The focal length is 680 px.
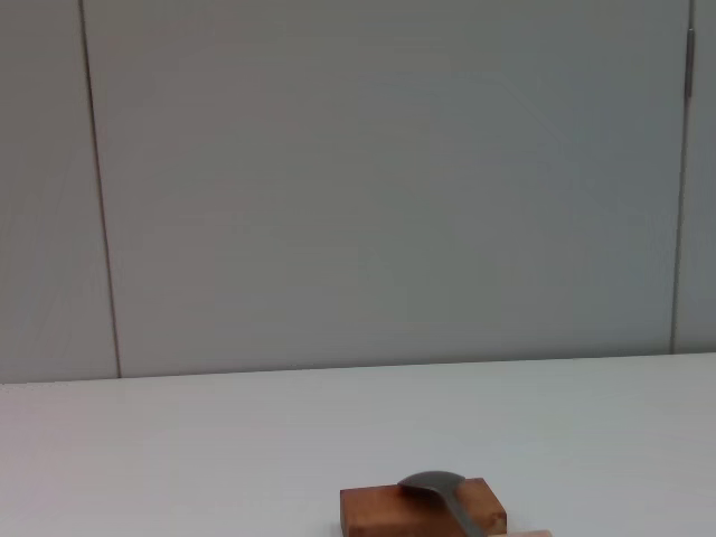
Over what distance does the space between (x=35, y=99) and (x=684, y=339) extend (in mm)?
477

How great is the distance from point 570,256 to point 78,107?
0.34m

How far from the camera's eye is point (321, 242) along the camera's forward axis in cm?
47.0

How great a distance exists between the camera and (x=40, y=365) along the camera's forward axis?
0.47 m

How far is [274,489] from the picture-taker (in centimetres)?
32.0

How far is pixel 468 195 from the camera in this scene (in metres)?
0.47

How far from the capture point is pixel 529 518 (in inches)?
11.37

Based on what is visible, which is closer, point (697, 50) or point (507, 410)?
point (507, 410)

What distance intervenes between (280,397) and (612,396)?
205mm

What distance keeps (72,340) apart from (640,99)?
0.42 metres

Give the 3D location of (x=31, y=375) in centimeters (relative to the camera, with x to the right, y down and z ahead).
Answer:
(-22.0, 7.2, 47.5)

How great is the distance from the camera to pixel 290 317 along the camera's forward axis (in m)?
0.48

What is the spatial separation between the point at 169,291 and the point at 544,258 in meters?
0.26

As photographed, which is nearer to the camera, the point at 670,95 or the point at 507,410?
the point at 507,410

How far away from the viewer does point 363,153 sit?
0.46 meters

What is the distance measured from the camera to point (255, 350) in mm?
483

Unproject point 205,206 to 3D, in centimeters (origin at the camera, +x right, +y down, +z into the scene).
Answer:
(-9.7, -4.4, 45.9)

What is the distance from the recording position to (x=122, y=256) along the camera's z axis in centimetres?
46.2

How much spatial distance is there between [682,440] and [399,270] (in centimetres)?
20.3

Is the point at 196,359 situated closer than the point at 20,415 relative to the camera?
No

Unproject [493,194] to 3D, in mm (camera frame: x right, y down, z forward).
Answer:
(99, -53, 472)
